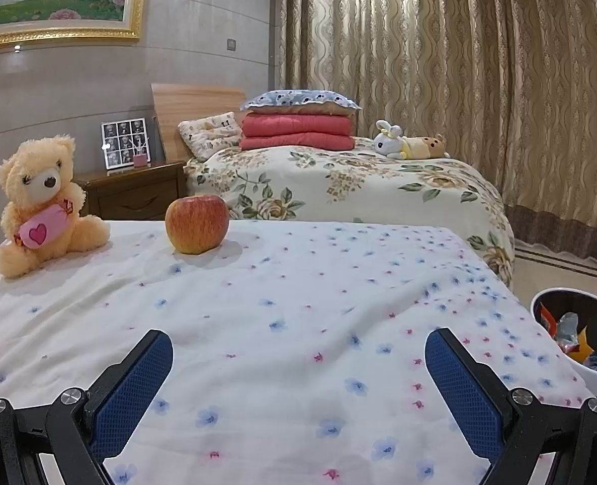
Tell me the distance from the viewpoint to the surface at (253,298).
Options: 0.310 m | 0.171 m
0.310 m
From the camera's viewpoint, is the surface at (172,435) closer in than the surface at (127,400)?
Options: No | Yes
No
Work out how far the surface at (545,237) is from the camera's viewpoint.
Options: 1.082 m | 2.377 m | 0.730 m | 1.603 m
1.603 m
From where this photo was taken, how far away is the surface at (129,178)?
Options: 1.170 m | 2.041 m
1.170 m
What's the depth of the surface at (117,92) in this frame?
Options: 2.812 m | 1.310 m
1.310 m
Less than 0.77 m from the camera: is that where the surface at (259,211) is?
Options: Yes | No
No
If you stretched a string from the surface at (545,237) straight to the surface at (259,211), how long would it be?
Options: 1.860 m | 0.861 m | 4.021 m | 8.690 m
1.860 m
